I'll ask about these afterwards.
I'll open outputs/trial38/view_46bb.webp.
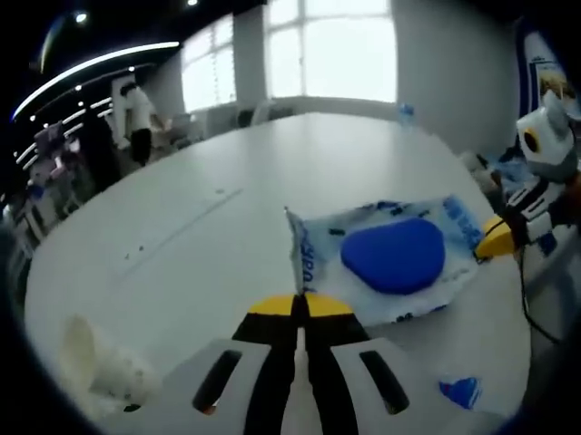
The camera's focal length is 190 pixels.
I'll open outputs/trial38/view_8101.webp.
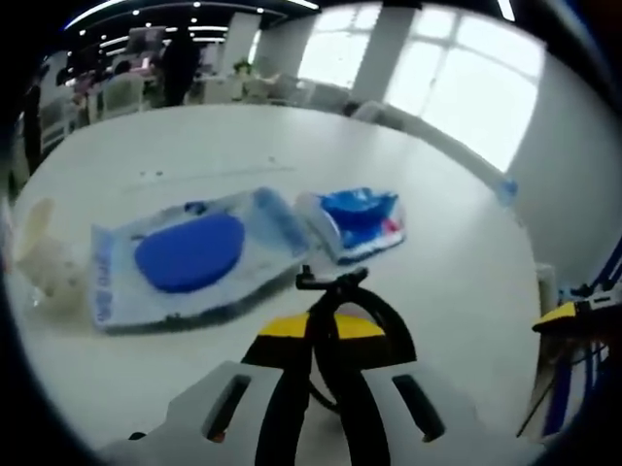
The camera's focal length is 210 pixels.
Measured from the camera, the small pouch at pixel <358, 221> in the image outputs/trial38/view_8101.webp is 0.24 meters away.
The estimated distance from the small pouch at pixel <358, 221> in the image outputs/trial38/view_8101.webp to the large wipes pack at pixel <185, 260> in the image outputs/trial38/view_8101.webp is 0.19 meters.
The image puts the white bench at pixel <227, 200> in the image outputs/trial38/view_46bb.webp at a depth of 0.34 meters.
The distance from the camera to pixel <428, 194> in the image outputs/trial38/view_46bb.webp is 0.34 meters.
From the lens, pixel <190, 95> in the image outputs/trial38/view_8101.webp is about 1.83 meters away.
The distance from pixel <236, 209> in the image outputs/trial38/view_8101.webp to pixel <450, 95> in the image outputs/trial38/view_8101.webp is 2.46 meters.
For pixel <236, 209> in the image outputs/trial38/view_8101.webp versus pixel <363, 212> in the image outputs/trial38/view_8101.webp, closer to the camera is pixel <236, 209> in the image outputs/trial38/view_8101.webp.
